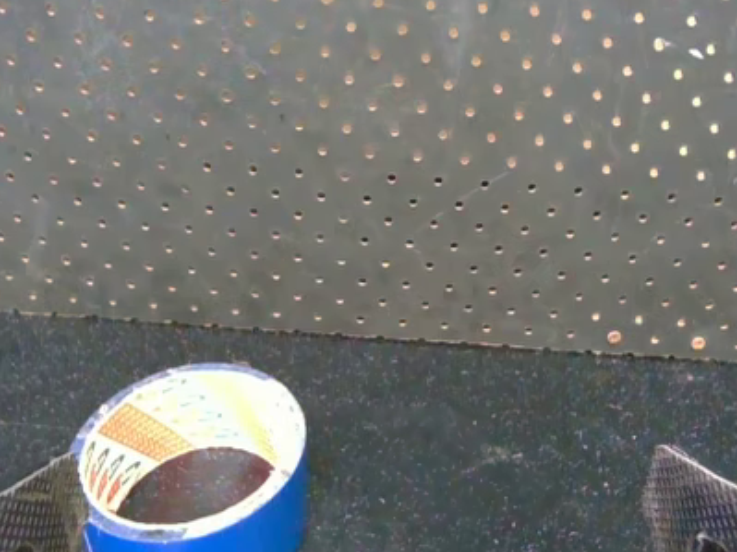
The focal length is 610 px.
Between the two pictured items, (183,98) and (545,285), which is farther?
(545,285)

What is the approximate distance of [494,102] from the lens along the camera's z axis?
31.1 cm

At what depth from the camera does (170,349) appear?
36.2cm

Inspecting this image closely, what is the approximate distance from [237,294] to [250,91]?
0.12 m

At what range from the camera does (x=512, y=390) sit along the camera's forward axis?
342mm

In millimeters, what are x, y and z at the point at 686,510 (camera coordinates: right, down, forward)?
(46, 34, 87)

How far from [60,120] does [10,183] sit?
53 millimetres

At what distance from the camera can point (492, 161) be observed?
0.32 metres

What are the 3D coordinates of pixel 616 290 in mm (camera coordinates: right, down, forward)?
(144, 9, 353)

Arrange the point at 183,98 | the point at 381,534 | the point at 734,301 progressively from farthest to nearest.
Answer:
the point at 734,301 → the point at 183,98 → the point at 381,534

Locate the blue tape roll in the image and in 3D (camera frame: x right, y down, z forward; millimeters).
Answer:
[213, 527], at (-52, 84, 203)

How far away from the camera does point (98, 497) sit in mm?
237

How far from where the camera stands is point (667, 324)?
14.14 inches

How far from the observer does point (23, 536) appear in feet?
0.26

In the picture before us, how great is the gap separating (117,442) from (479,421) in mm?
177

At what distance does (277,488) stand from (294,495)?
0.62 inches

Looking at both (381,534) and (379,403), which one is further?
(379,403)

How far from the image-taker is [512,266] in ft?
1.15
